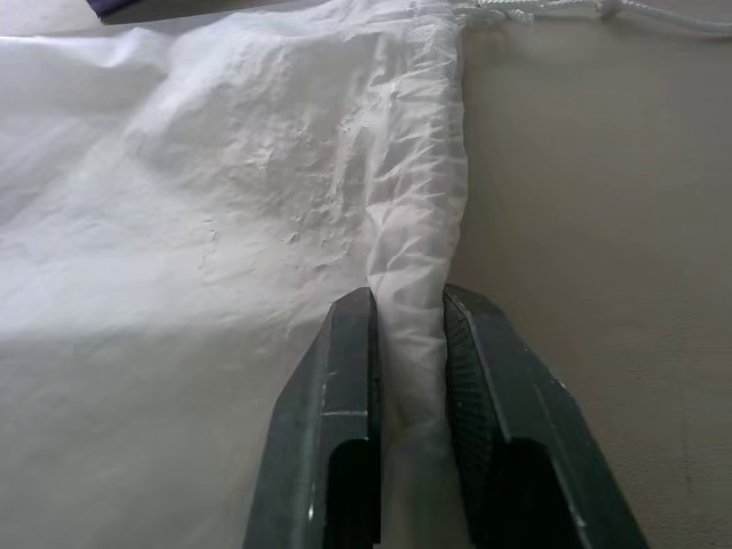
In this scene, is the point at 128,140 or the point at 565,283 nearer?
the point at 565,283

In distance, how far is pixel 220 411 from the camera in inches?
3.37

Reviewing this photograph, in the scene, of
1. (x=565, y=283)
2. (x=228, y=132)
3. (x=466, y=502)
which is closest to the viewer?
(x=466, y=502)

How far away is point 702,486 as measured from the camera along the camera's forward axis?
0.076 metres

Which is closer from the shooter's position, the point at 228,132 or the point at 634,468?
the point at 634,468

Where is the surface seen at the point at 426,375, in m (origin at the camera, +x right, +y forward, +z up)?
(0.011, 0.079, -0.017)

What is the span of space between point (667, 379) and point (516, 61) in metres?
0.101

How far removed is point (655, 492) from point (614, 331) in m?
0.030

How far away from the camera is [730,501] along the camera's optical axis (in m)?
0.074

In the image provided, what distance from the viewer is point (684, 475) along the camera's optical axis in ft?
0.253

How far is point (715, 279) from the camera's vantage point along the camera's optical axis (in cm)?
9.5

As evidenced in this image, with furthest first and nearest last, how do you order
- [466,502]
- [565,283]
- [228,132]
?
[228,132]
[565,283]
[466,502]

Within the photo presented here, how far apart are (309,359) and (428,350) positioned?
0.071ft

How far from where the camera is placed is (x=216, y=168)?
0.135 metres

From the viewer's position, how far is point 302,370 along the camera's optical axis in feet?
0.236

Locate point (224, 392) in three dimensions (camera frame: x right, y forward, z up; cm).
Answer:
(-2.7, 8.8, -2.3)

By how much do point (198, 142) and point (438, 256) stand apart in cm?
8.9

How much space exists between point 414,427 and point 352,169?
0.244 feet

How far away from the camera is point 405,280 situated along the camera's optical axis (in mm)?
92

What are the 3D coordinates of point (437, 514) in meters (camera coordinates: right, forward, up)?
(0.011, 0.070, -0.038)

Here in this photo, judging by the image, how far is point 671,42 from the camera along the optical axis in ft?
0.444

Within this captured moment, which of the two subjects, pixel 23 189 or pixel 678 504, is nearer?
pixel 678 504

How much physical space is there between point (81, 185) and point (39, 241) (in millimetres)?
23
